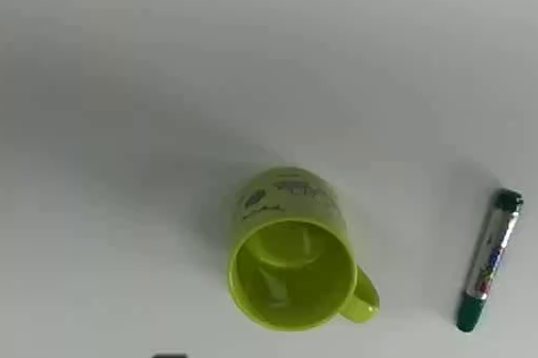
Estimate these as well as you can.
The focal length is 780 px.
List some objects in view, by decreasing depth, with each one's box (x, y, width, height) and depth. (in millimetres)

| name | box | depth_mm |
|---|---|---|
| green mug | [228, 168, 152, 162] | 597 |
| green marker | [456, 189, 67, 144] | 586 |

